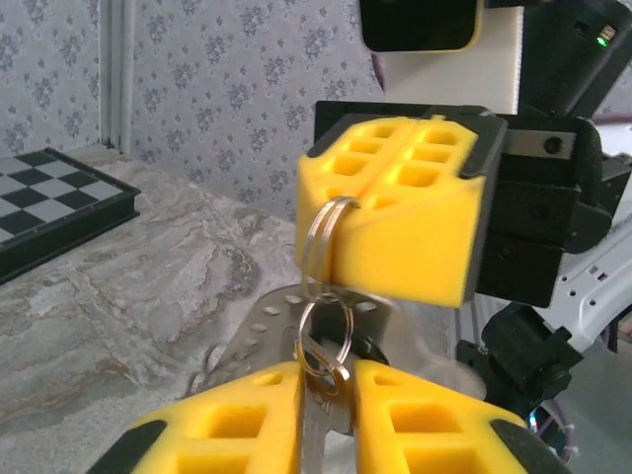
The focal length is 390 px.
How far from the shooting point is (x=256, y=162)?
768 millimetres

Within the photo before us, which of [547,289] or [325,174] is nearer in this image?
[325,174]

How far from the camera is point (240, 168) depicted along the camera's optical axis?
783 millimetres

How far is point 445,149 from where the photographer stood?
0.348 feet

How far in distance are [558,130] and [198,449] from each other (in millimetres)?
145

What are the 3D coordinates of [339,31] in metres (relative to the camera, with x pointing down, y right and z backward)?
(-0.336, 0.030, -0.627)

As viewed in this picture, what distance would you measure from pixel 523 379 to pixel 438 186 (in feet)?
1.23

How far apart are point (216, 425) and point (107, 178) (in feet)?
1.99

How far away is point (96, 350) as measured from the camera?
38.9 cm

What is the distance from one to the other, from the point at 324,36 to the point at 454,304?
0.64m

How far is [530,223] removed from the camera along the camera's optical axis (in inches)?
5.43

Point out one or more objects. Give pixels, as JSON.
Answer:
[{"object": "small ring", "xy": [301, 335]}, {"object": "silvery key", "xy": [326, 420]}, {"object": "larger keyring", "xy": [308, 242]}]

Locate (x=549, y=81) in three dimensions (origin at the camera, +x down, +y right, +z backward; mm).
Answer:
(-75, 110, -184)

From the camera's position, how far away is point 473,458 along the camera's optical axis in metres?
0.06

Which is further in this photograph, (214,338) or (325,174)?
(214,338)

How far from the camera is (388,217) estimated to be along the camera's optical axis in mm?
85

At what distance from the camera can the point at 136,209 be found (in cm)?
60.8

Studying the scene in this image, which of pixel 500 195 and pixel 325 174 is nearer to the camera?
pixel 325 174
